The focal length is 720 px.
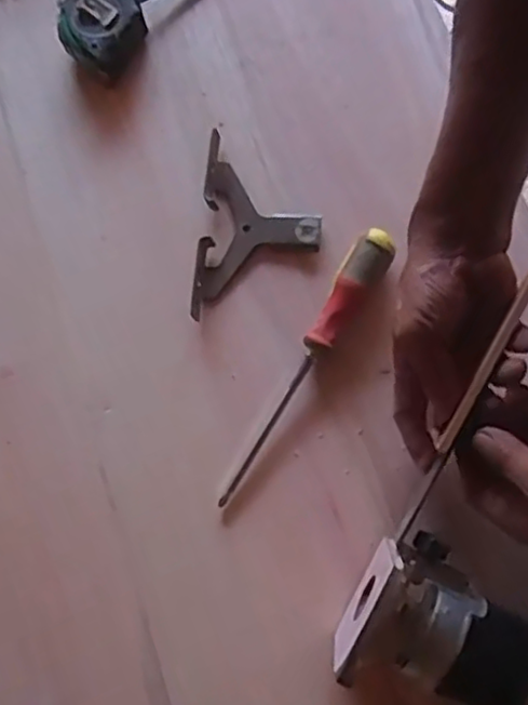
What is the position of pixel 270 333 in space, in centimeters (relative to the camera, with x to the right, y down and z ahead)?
(0.6, -1.5, 56.5)

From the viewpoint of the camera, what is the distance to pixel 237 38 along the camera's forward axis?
0.634 metres

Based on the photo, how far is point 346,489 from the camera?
1.760 feet

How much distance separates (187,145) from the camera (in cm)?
61.0

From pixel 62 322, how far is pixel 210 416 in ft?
0.474

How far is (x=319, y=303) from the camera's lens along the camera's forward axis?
1.857ft

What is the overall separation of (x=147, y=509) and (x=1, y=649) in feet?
0.440

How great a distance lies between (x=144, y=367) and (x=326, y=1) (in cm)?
35.5

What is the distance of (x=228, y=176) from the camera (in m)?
0.593

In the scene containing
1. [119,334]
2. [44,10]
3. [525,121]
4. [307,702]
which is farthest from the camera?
[44,10]

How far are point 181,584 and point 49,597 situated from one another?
92 mm

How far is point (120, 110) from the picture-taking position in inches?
24.68

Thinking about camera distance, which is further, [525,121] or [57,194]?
[57,194]

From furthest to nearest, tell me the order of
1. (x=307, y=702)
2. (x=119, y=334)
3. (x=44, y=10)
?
(x=44, y=10) → (x=119, y=334) → (x=307, y=702)

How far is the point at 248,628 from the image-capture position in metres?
0.523

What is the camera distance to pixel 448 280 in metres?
0.450

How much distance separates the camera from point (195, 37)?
0.636 m

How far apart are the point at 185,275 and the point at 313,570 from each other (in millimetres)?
248

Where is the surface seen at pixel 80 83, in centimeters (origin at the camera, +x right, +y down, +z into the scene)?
(-15.5, -22.8, 62.8)

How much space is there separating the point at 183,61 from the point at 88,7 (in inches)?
3.35

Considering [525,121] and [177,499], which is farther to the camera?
[177,499]

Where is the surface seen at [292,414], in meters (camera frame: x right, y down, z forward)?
(0.022, 0.047, 0.542)

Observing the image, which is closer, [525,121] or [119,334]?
[525,121]
